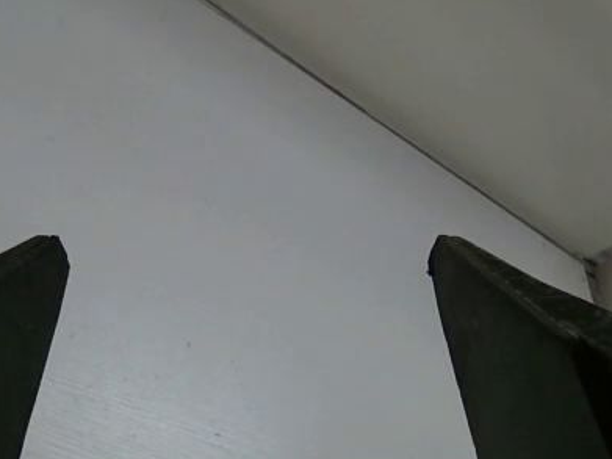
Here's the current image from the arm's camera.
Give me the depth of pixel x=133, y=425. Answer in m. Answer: 0.449 metres.
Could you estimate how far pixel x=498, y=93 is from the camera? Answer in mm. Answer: It's roughly 821 millimetres from the lens.
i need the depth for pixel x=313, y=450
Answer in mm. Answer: 541 millimetres from the camera.
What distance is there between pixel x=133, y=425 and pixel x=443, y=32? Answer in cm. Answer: I'd say 57.4 centimetres.
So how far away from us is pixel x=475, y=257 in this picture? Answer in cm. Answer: Estimated at 12.7 centimetres.
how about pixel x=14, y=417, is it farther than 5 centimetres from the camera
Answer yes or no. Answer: Yes.
